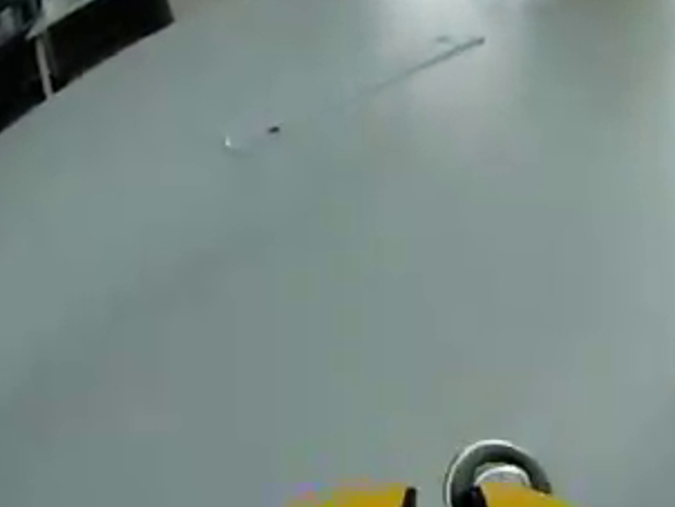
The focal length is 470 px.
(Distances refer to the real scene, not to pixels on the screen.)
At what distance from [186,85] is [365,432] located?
48.2cm

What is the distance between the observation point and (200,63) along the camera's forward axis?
23.09 inches

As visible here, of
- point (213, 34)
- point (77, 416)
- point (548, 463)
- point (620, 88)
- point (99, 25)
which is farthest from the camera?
point (99, 25)

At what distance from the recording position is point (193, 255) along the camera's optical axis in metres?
0.315

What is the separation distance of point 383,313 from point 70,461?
0.205 m

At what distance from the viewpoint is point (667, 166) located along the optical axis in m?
0.275

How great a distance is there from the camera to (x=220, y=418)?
226 millimetres

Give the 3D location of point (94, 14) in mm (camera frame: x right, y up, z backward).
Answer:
(-2364, 2183, -3599)

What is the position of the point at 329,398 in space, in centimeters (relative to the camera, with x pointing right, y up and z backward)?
(-0.5, -6.9, -22.0)

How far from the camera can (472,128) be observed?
1.132 ft

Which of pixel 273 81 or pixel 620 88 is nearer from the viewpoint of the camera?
pixel 620 88

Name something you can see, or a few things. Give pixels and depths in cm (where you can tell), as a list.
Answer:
- white bench [360,246]: 28.3 cm
- large threaded stud [497,472]

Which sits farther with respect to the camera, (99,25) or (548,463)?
(99,25)

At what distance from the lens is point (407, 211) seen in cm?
29.6

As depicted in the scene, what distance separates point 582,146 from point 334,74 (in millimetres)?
260

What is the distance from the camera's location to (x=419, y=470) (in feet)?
0.609

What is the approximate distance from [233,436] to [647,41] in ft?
1.846

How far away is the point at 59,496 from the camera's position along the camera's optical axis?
0.696ft
